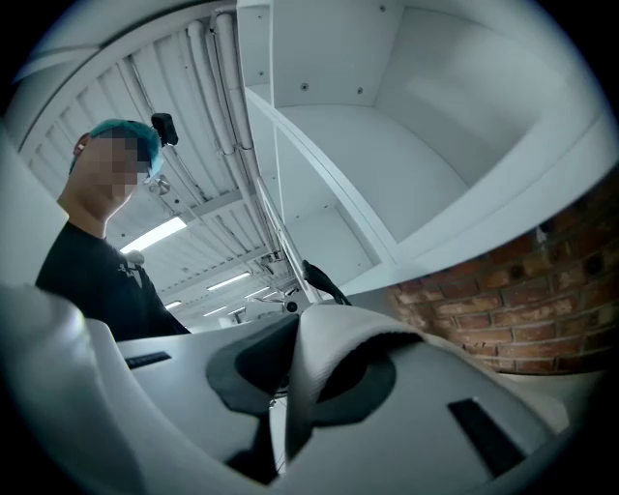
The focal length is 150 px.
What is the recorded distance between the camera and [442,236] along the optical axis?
0.07m

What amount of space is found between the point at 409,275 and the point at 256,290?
15.672ft

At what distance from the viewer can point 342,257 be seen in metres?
0.54

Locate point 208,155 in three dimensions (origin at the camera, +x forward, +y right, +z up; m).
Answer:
(1.262, -1.077, 0.966)

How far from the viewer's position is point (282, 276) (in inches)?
166.11

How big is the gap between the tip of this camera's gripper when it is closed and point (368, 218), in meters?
0.10

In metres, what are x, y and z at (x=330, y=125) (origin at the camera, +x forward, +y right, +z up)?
(0.169, 0.031, 0.166)

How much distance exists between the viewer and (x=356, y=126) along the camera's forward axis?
0.18 metres

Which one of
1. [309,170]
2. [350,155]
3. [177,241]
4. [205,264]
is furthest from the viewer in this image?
[205,264]

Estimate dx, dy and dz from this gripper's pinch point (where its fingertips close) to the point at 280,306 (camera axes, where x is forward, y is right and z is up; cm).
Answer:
(11.5, -3.8, -4.8)

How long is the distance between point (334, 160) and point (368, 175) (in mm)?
37

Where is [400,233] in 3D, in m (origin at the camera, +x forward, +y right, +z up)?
(0.104, 0.074, 0.008)

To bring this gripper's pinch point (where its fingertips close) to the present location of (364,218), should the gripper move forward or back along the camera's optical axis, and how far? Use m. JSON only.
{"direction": "forward", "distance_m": 0.020}

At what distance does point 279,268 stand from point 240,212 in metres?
2.16

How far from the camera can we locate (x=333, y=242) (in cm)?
56.1

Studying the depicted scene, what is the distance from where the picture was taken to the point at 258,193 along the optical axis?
63.36 inches

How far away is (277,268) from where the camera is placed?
4013 millimetres

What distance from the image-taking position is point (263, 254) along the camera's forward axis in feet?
11.73

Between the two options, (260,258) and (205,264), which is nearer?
(205,264)

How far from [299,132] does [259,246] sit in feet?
11.89

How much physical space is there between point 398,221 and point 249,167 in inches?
59.89

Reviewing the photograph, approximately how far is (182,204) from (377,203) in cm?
226.9

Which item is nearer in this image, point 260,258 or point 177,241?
point 177,241

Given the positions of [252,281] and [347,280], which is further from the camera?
[252,281]

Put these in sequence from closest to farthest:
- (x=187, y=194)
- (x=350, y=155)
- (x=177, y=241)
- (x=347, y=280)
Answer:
1. (x=350, y=155)
2. (x=347, y=280)
3. (x=187, y=194)
4. (x=177, y=241)

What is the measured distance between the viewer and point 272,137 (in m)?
0.53

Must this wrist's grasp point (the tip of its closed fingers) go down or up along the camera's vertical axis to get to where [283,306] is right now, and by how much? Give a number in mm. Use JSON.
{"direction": "down", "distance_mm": 48}
